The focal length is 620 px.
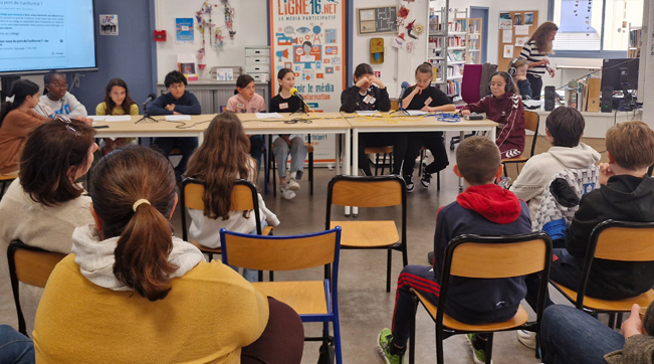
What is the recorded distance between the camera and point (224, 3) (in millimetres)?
6717

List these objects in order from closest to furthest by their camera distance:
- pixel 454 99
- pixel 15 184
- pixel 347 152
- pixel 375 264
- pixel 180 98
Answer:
pixel 15 184
pixel 375 264
pixel 347 152
pixel 180 98
pixel 454 99

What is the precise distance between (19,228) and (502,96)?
165 inches

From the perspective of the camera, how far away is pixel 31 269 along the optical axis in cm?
207

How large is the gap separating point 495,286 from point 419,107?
389cm

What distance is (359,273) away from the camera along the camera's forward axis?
377 centimetres

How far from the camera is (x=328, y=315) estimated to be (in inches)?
86.6

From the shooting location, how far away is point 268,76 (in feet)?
22.3

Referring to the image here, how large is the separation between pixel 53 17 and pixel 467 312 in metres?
5.51

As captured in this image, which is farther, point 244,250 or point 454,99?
point 454,99

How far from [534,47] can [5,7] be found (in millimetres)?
5808

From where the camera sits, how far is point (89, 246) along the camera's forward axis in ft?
4.04

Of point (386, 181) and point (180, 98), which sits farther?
point (180, 98)

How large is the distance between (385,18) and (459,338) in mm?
4793

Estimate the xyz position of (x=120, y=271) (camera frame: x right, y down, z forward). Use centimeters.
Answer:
(-40, 17, 119)

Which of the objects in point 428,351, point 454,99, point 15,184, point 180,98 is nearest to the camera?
point 15,184

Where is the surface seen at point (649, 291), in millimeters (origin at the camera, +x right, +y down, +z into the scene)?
(1298, 439, 2565)

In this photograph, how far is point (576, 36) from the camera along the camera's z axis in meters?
13.1

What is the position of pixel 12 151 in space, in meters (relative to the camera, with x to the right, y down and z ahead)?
(-2.32, -0.23, 4.49)

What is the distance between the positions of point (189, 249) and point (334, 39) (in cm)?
580

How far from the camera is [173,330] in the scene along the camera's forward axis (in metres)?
1.23

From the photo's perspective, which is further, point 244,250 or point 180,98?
point 180,98

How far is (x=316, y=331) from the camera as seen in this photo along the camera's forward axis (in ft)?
9.69
